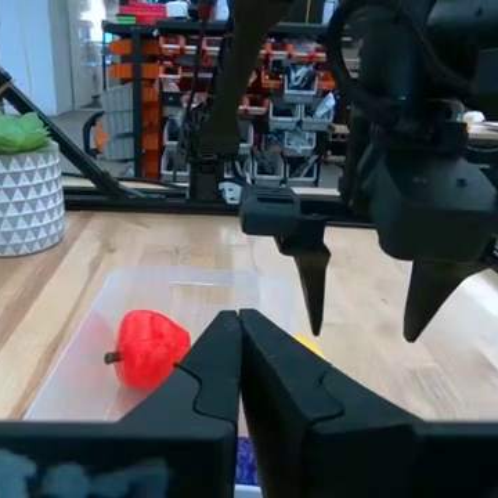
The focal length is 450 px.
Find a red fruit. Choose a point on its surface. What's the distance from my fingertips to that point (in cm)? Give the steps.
Where the fingertips would meet: at (236, 328), depth ≈ 10.9 cm
Red fruit: at (152, 347), depth ≈ 32.8 cm
Forward = object depth - fingertip depth = 32.8 - 10.9 = 21.9 cm
Right of the fingertips ≈ -4.0 cm
Down from the fingertips ≈ 5.2 cm
Total distance = sqrt(forward^2 + right^2 + down^2) = sqrt(21.9^2 + (-4.0)^2 + 5.2^2) = 22.9 cm
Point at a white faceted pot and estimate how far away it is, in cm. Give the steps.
Pixel: (7, 186)
Opposite edges: (4, 157), (14, 255)
Span in the image = sqrt((14 - 4)^2 + (255 - 157)^2) = 99 px
Actual span ≈ 12.2 cm
Depth = focal length * actual span / span in the image = 450 * 12.2 / 99 = 55.5 cm
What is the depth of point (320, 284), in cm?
29.5
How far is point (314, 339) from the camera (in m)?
0.42
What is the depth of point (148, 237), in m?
0.64
